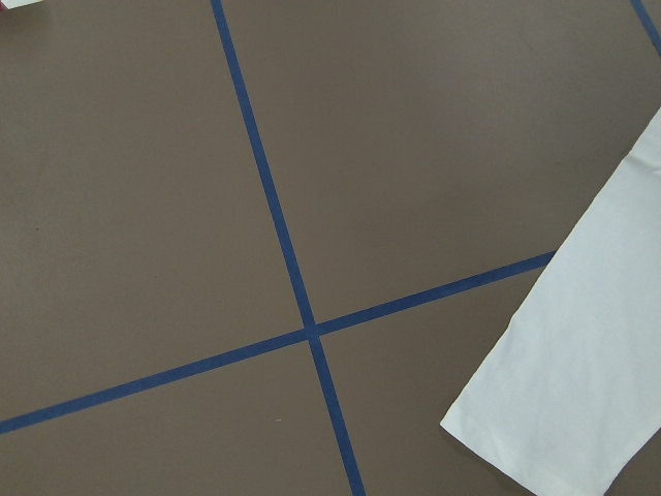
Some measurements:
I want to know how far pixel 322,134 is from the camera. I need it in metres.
0.447

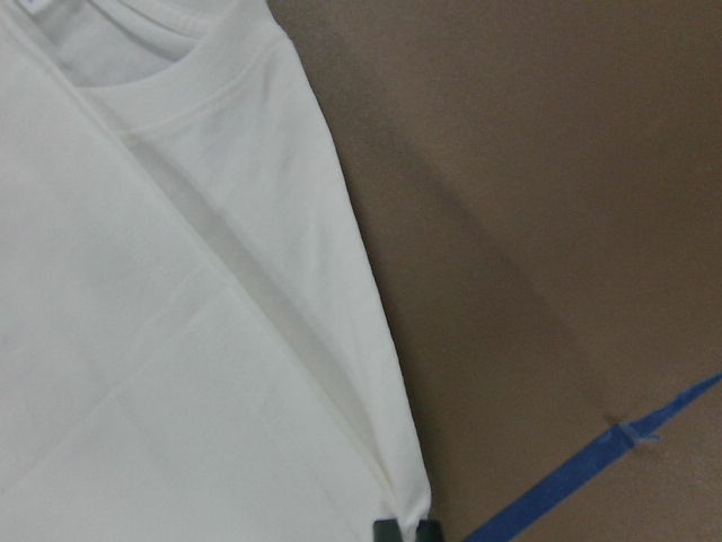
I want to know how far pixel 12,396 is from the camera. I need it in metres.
0.223

